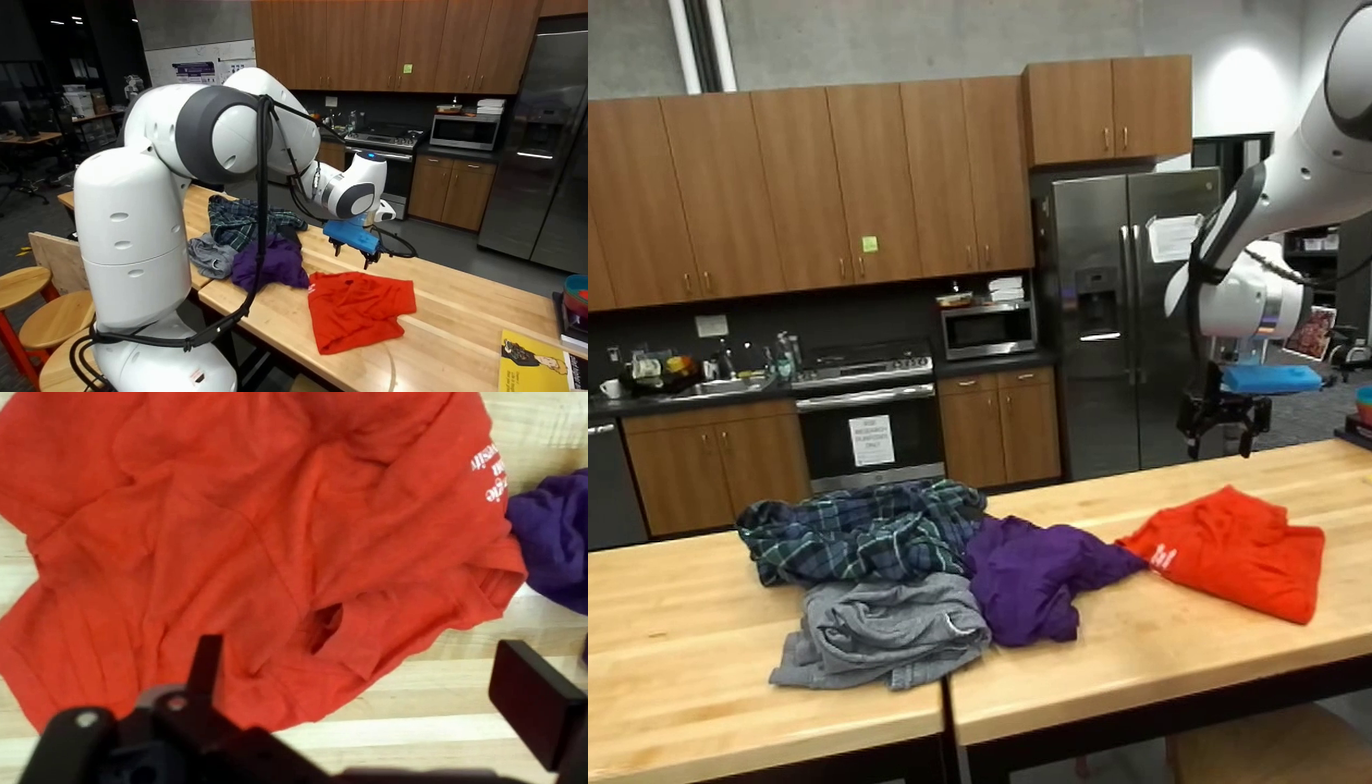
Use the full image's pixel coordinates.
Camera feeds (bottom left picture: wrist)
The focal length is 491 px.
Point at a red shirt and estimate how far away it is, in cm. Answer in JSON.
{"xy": [258, 537], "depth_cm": 27.9}
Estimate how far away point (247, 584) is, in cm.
28.2
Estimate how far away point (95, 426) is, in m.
0.269
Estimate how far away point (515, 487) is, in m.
0.326
